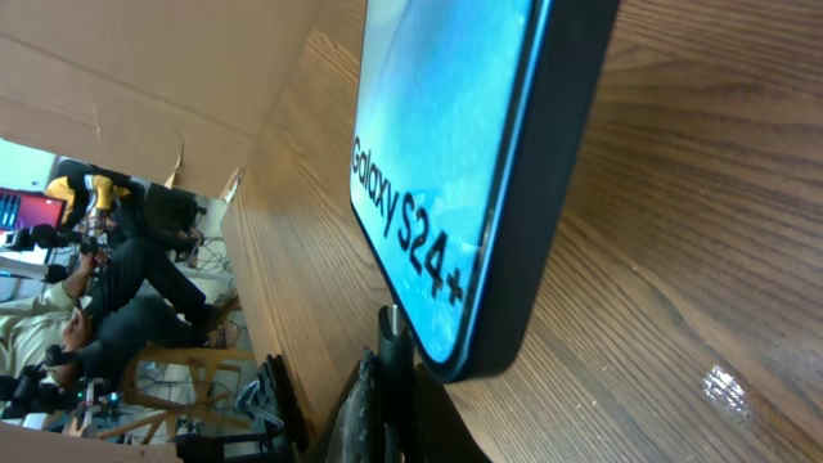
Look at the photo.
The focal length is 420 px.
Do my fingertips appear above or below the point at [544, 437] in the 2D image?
Above.
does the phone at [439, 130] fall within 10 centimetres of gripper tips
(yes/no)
Yes.
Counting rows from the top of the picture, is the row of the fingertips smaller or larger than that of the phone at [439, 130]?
Larger.
